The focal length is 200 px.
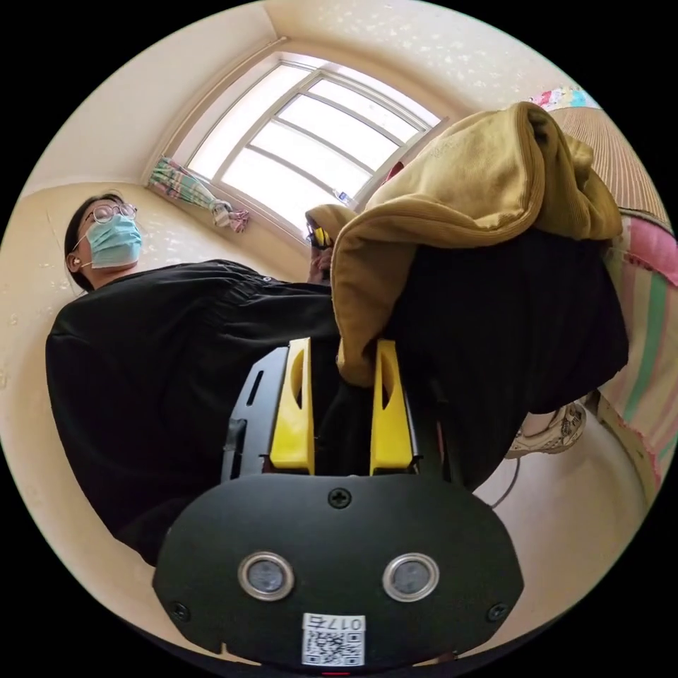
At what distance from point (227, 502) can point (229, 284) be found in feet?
0.975

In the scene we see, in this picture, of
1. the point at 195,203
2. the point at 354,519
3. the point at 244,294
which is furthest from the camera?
the point at 195,203

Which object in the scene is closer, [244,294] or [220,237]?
[244,294]

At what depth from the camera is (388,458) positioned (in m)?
0.060

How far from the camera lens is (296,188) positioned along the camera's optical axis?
1558 mm

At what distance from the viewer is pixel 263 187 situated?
154.9cm

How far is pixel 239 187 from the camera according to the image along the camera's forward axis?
153.2cm

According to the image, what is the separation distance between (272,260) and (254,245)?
228 mm

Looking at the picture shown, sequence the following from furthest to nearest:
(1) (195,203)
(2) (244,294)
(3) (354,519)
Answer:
(1) (195,203)
(2) (244,294)
(3) (354,519)

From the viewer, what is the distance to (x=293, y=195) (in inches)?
62.57

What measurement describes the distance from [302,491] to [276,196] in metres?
2.263

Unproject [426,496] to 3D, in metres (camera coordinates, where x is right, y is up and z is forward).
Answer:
(0.024, -0.042, 0.042)

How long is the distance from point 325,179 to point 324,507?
220.5 centimetres

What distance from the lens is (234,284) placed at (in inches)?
10.78

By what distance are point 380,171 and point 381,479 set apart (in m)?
2.133

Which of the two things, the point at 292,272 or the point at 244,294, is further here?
the point at 292,272

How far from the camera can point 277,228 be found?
1.550 metres

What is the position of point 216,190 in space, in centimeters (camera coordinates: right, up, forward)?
(-130.6, 164.8, 146.2)

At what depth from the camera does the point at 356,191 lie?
1.536 metres

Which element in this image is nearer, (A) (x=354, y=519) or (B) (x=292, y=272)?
(A) (x=354, y=519)

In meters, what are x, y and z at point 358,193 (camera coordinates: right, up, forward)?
(0.174, 1.394, 1.490)

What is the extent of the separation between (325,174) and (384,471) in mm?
2219

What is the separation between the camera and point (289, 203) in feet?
5.312
